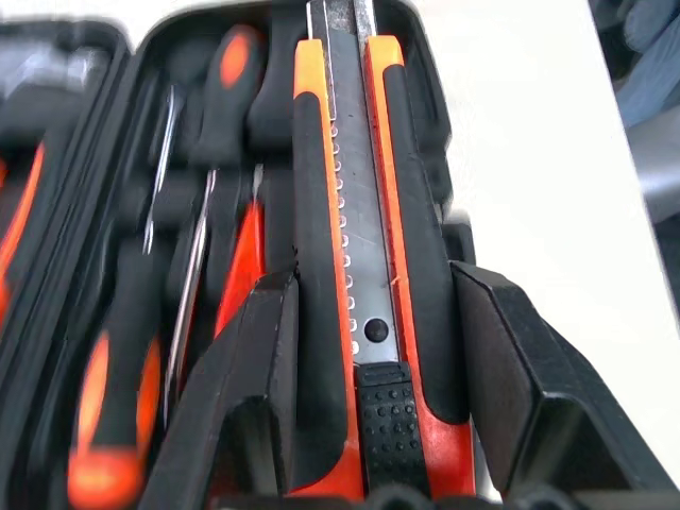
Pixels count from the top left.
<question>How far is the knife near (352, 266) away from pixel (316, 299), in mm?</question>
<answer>13</answer>
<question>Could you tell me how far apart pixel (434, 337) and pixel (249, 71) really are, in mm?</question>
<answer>163</answer>
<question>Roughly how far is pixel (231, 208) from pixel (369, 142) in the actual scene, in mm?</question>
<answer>70</answer>
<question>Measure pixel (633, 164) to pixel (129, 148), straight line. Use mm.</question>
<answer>221</answer>
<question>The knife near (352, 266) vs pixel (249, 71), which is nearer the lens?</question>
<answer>knife near (352, 266)</answer>
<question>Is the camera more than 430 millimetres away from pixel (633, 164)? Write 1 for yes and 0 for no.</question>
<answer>0</answer>
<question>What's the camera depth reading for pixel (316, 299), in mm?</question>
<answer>88</answer>
